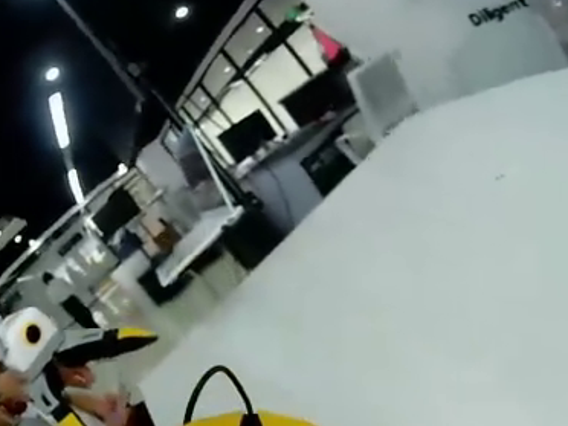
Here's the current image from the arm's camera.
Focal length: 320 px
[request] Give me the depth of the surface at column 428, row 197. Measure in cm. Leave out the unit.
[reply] 52.0
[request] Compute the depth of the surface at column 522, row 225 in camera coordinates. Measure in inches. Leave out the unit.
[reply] 12.4
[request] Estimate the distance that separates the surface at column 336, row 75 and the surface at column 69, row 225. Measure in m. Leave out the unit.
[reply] 4.559
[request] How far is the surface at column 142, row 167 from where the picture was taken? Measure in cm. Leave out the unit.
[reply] 481.1
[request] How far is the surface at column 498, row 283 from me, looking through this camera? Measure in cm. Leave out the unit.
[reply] 27.5
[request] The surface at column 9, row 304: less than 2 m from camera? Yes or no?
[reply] no
